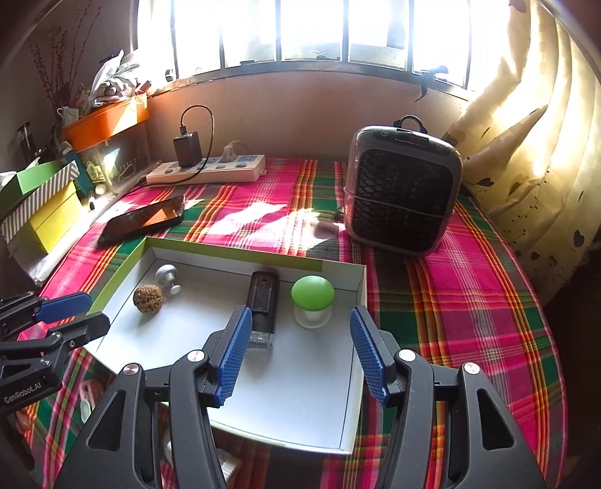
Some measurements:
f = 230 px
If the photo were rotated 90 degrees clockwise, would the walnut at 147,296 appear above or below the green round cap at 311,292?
Above.
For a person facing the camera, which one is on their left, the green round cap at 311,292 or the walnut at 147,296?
The green round cap.
